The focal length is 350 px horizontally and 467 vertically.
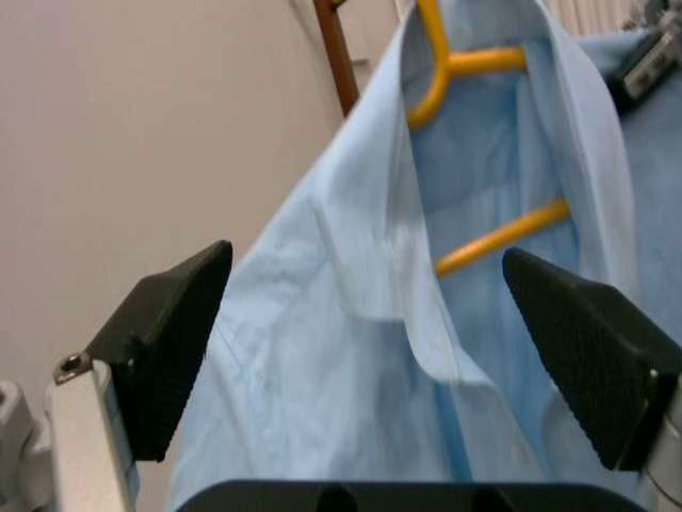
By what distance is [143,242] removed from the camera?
0.525 meters

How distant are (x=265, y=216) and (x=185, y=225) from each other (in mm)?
155

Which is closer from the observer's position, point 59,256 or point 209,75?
point 59,256

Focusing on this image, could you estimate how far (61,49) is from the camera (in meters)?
0.497

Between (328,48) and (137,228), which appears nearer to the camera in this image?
(137,228)

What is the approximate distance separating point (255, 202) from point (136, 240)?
8.46 inches

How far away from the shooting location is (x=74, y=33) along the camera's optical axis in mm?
508

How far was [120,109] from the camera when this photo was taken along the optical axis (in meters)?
0.542

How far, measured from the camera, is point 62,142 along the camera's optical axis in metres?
0.484

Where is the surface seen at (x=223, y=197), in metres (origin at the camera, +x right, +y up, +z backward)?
(-0.207, 0.081, -0.625)

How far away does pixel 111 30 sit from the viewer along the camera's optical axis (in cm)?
54.2

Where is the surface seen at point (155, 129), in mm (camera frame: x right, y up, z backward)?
(-302, 159, -569)

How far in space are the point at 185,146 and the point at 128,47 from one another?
142 millimetres

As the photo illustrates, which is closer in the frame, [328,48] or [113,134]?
[113,134]

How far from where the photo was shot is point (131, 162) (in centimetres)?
53.7

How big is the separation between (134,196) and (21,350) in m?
0.204

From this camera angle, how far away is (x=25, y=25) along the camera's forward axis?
467mm

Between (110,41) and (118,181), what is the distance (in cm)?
17.3

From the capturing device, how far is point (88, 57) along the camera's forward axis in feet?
1.705

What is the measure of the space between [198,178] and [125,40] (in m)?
0.196

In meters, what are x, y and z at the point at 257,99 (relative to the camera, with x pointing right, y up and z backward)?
(-0.166, 0.244, -0.713)
